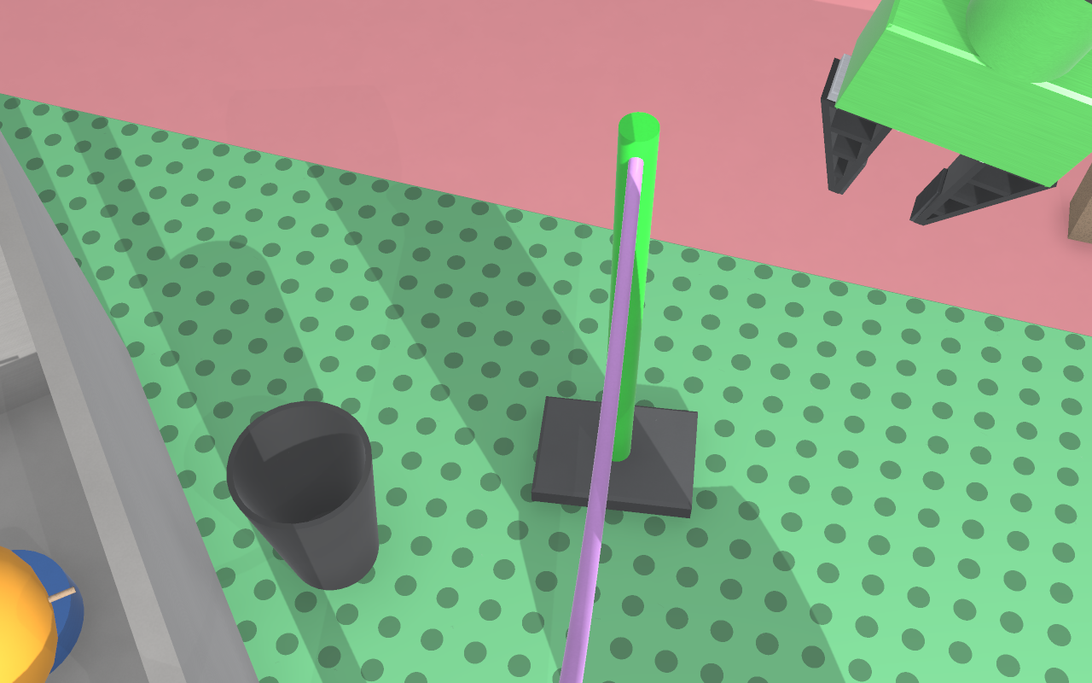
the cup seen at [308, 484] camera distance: 59.7 cm
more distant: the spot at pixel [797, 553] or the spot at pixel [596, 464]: the spot at pixel [797, 553]
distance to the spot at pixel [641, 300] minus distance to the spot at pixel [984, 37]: 13.3 cm
